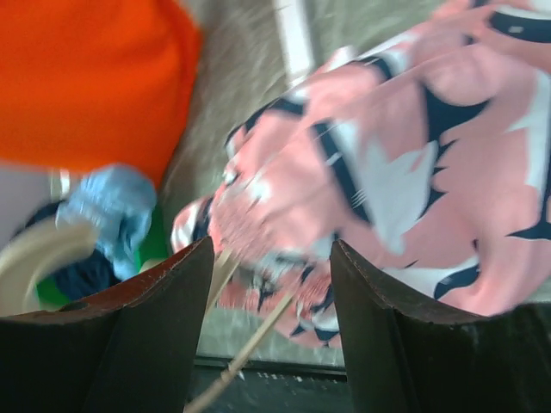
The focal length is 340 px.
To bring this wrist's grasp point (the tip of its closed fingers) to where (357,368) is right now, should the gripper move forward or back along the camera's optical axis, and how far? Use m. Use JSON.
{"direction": "back", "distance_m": 0.057}

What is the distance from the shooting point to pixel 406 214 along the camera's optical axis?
0.760 feet

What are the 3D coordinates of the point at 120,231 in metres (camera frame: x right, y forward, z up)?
(-0.221, 0.458, -0.037)

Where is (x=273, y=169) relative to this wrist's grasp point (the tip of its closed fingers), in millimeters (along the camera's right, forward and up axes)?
(0, 47, 39)

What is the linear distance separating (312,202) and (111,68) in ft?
0.989

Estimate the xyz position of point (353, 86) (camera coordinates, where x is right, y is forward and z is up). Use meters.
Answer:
(0.041, 0.194, 0.068)

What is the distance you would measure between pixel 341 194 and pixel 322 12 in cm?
27.0

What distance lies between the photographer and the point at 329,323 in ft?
1.029

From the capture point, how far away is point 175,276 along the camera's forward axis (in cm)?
9.8

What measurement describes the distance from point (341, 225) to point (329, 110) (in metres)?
0.068

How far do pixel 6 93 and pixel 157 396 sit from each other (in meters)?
0.337

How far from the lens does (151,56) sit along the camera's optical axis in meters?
0.393

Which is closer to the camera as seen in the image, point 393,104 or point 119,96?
point 393,104

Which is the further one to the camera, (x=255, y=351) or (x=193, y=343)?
(x=255, y=351)

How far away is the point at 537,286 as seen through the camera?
273mm

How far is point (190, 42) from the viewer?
441 millimetres

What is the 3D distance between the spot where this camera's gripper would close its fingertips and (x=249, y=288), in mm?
217

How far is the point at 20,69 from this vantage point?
0.301 m

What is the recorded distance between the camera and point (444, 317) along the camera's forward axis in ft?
0.210

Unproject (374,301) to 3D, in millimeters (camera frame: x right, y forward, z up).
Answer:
(21, 78, -23)

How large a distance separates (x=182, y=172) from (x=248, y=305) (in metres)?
0.239

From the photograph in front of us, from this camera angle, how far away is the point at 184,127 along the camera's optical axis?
1.615 ft

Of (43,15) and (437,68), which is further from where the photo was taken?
(43,15)

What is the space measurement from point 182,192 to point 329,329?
1.000ft

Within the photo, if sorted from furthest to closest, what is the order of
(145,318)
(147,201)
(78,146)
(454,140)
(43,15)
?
(147,201)
(78,146)
(43,15)
(454,140)
(145,318)

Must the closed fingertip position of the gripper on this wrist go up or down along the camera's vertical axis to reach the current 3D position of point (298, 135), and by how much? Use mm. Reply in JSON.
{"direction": "up", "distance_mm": 59}

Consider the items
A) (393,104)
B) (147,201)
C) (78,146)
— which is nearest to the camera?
(393,104)
